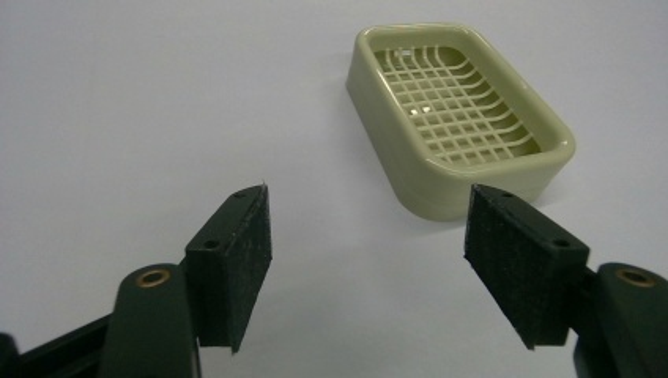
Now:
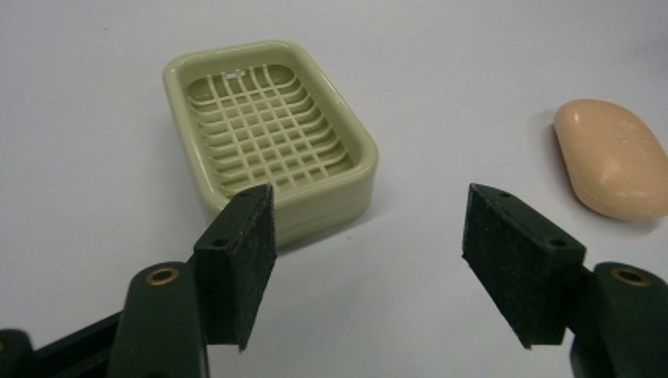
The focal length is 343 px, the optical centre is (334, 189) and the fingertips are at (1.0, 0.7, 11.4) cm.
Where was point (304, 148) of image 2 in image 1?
[485, 128]
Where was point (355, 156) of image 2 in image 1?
[542, 141]
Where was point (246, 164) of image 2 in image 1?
[434, 134]
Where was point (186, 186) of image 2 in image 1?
[366, 148]
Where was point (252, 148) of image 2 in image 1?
[437, 121]
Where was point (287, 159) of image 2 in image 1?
[471, 135]
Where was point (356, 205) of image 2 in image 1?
[535, 190]
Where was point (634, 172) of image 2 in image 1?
out of view
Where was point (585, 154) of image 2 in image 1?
out of view
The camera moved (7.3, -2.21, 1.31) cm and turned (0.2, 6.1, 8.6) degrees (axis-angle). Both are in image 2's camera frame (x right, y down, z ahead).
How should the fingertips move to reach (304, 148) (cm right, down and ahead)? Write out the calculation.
Match in image 1: (485, 128)
Lens distortion: small
Without the rotation = (485, 128) rotated by (-0.2, -6.1, -8.6) degrees = (433, 113)
Shift in x = 433 - 304 = 129 px
Pixels from centre = 433 - 334 = 99 px
Depth = (focal length · move right - pixels from centre · move ahead) / shift = (343 · 7.3 - 99 · 1.31) / 129 = (2503.9 - 129.69) / 129 = 2374.21 / 129 = 18.4 cm
Right of the camera = (x - centre x) · depth / focal length = (304 - 334) · 18.4 / 343 = -1.6 cm
Down from the camera = (y - centre y) · depth / focal length = (148 - 189) · 18.4 / 343 = -2.2 cm
Offset = (right, down, depth) - fingertips = (-1.6, -2.2, 18.4) - (1.0, 0.7, 11.4) = (-2.6, -2.9, 7.0) cm
If I closed now, would that point be between the fingertips? no
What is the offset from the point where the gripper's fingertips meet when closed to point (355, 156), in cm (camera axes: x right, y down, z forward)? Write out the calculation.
Match in image 1: (542, 141)
Lens distortion: small
Without the rotation = (542, 141) rotated by (-0.2, -6.1, -8.6) degrees = (486, 119)
Shift in x = 486 - 355 = 131 px
Pixels from centre = 486 - 334 = 152 px
Depth = (focal length · move right - pixels from centre · move ahead) / shift = (343 · 7.3 - 152 · 1.31) / 131 = (2503.9 - 199.12) / 131 = 2304.78 / 131 = 17.6 cm
Right of the camera = (x - centre x) · depth / focal length = (355 - 334) · 17.6 / 343 = 1.1 cm
Down from the camera = (y - centre y) · depth / focal length = (156 - 189) · 17.6 / 343 = -1.7 cm
Offset = (right, down, depth) - fingertips = (1.1, -1.7, 17.6) - (1.0, 0.7, 11.4) = (0.1, -2.4, 6.2) cm
If I closed now, would that point be between the fingertips? no
